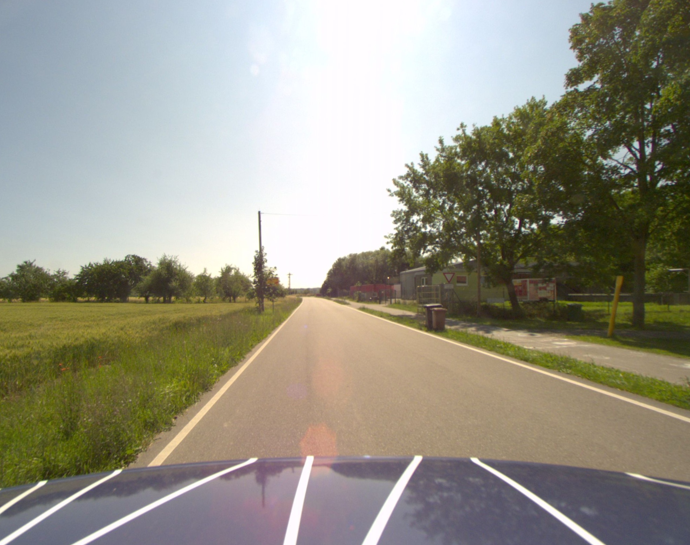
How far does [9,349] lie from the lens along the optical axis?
19.8 feet

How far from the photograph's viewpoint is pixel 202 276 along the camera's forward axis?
165 feet

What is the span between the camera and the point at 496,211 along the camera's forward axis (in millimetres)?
23295

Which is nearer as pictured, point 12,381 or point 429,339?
point 12,381

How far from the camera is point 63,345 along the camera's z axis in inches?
250

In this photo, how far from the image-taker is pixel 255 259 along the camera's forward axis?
21668 millimetres

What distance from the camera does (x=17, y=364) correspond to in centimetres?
450

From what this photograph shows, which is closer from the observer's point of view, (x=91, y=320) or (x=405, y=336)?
(x=405, y=336)

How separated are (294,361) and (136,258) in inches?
2505

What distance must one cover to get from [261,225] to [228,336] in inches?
619

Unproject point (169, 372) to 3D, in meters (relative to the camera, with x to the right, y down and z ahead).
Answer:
(-3.00, 1.71, 5.05)

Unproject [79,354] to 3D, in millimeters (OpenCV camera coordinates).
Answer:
(-5274, 1622, 5700)

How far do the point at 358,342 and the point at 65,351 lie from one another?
308 inches

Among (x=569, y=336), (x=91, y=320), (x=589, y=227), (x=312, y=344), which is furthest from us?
(x=91, y=320)

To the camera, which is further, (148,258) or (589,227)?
(148,258)

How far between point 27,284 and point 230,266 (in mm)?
34390

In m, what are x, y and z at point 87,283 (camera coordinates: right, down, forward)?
(-45.23, 1.83, 51.45)

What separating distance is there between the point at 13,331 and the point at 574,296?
43.8 metres

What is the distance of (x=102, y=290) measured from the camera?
48.7 m

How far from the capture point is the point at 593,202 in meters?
13.7

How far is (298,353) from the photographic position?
879cm

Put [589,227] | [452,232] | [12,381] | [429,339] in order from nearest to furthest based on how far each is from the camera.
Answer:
[12,381] < [429,339] < [589,227] < [452,232]

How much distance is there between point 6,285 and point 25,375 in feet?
225
